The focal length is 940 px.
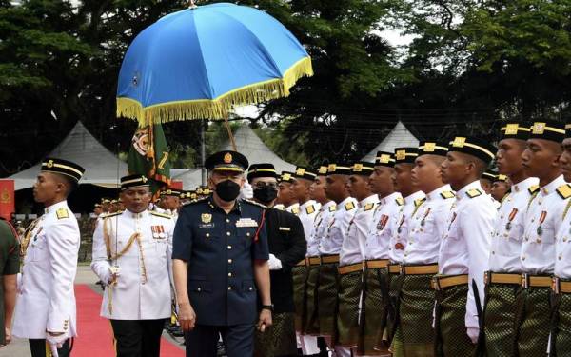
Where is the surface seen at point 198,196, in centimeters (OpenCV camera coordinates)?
(-144, 30, 1551)

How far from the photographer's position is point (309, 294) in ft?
34.8

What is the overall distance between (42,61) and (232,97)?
21953mm

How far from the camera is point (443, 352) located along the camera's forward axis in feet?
22.6

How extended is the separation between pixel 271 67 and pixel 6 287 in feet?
8.76

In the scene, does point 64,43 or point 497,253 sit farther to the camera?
point 64,43

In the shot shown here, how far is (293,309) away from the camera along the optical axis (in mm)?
7969

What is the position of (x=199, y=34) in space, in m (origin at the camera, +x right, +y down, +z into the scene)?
(-0.67, -1.12, 7.32)

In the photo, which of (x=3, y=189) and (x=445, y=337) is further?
(x=3, y=189)

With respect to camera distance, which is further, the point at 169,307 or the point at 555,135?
the point at 169,307

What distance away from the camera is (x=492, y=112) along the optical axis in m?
32.3

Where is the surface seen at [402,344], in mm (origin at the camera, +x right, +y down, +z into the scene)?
(940, 1335, 7547)

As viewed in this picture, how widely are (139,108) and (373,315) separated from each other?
9.81 ft

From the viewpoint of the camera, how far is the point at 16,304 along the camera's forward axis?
22.1 feet

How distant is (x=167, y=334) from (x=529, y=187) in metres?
8.19

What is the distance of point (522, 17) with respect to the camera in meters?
29.0

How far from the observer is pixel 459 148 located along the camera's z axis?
695cm

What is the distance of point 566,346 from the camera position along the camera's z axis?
5.09 meters

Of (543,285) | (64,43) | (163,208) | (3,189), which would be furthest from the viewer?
(64,43)

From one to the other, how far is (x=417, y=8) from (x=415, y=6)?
0.33 ft

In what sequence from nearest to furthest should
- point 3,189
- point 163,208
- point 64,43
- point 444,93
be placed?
point 163,208 < point 3,189 < point 64,43 < point 444,93

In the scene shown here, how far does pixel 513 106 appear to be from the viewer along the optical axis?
3281 centimetres

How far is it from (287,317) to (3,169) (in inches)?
1065
